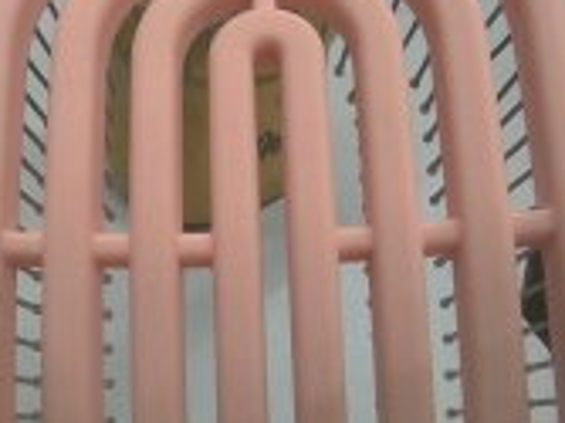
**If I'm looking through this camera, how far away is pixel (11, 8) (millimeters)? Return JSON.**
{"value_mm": 85}

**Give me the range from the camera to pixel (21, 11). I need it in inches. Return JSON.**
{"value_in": 3.4}

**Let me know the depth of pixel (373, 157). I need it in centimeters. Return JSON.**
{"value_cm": 8.2}

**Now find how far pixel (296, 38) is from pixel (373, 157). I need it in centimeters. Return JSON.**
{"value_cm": 1.7}

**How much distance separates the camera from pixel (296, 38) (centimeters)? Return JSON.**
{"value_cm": 8.7}

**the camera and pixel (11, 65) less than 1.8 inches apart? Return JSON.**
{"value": false}

